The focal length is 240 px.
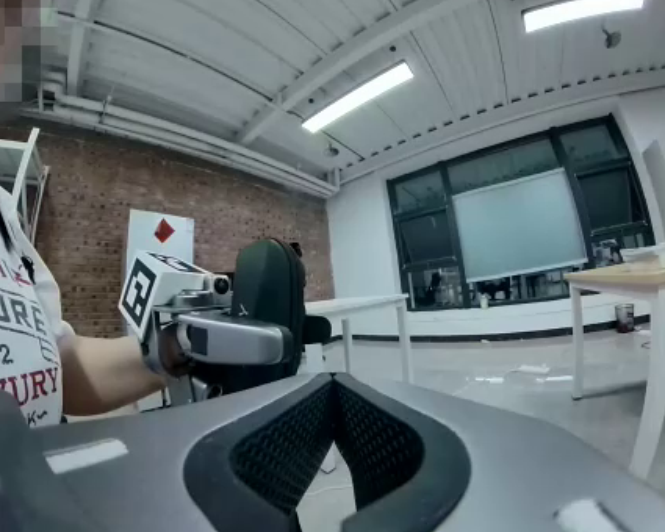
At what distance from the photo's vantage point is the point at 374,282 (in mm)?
3929

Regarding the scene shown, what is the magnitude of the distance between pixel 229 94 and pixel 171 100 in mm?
674

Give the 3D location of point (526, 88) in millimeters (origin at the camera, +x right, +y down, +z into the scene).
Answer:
(2396, -2150, 1950)

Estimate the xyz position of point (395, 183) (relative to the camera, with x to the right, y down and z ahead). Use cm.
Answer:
(109.5, -142.9, 389.9)

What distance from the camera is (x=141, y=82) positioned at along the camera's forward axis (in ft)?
5.23

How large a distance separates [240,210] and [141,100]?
1.82 metres

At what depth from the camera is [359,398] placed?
0.290 ft

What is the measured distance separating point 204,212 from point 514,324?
163.97 inches

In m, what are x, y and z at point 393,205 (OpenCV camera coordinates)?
(1.048, -1.028, 3.895)

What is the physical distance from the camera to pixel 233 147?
261.1cm

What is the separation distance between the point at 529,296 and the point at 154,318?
3636 mm

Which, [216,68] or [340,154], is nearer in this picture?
[216,68]

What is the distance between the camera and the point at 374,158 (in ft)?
11.92

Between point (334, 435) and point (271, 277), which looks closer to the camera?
point (334, 435)

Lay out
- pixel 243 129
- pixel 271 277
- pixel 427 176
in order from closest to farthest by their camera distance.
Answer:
pixel 271 277
pixel 243 129
pixel 427 176

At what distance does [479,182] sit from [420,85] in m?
1.71

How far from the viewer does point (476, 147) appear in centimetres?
300.2

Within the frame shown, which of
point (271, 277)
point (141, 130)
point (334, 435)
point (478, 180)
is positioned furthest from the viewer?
point (478, 180)

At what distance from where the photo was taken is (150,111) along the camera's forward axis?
2.01 metres

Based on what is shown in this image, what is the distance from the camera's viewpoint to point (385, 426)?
2.88 inches

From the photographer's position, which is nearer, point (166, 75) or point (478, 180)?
point (166, 75)

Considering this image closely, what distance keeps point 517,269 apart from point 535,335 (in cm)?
88.4

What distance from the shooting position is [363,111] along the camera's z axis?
102.05 inches
